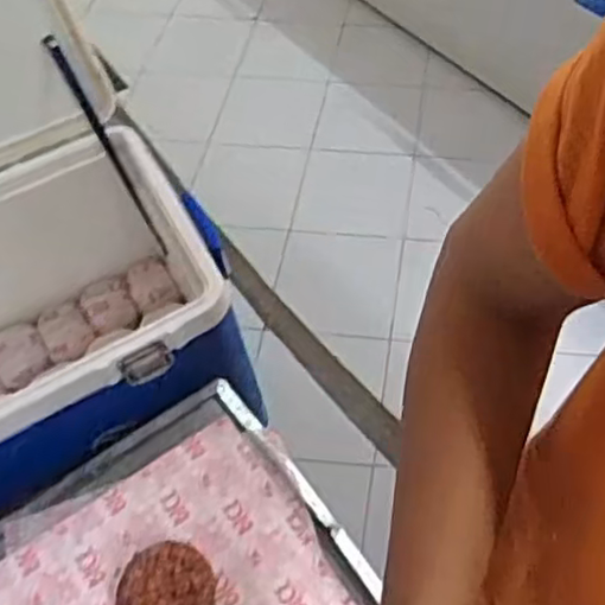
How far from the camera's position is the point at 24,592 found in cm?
78.1

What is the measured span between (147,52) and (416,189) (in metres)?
1.01

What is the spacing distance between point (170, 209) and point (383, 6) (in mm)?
1713

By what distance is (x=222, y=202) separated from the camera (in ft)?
6.75

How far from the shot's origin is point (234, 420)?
2.783 ft

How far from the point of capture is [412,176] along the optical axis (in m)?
2.04

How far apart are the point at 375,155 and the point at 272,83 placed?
44.4cm

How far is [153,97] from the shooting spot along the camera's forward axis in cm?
228.0

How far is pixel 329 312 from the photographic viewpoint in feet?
5.89

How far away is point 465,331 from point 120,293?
0.73m

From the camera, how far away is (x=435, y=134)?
2.11 m

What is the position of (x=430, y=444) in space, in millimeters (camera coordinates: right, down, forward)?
(75, 80, 456)

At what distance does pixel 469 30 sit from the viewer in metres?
2.33

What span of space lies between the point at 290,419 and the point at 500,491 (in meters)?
1.28

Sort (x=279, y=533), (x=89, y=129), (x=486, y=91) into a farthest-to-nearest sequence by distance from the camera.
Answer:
(x=486, y=91)
(x=89, y=129)
(x=279, y=533)

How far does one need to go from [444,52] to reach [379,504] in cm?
145.1

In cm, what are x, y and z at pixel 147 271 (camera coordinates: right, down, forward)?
(-20.6, -4.9, 110.4)

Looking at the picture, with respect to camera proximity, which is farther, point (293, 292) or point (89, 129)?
point (293, 292)

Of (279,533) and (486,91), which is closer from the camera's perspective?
(279,533)

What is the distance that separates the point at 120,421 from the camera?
0.88 meters

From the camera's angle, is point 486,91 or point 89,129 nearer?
point 89,129

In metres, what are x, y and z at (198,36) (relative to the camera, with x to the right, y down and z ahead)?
(-0.330, -0.858, 2.451)

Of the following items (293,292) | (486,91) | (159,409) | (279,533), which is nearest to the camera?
(279,533)
